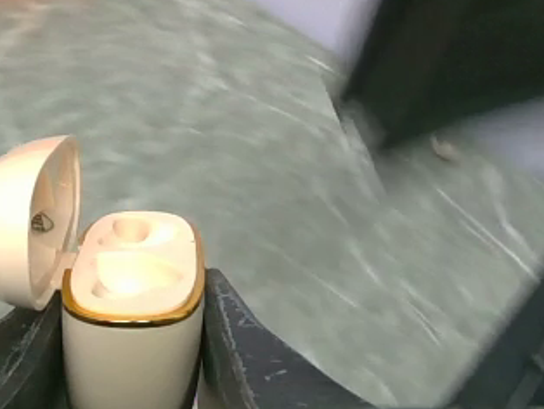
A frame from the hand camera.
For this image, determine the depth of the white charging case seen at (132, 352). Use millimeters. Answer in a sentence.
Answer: The estimated depth of the white charging case seen at (132, 352) from the camera is 98 mm.
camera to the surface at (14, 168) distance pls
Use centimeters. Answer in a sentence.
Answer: The range from the camera to the surface at (14, 168) is 10 cm.
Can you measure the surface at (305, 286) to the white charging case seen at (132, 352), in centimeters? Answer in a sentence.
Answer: From the surface at (305, 286) to the white charging case seen at (132, 352) it is 39 cm.
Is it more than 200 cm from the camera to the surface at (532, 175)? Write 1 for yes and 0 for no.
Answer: 0
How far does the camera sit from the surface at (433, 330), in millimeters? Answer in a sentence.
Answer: The estimated depth of the surface at (433, 330) from the camera is 498 mm.
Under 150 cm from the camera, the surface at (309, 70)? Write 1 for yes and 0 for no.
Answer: 1
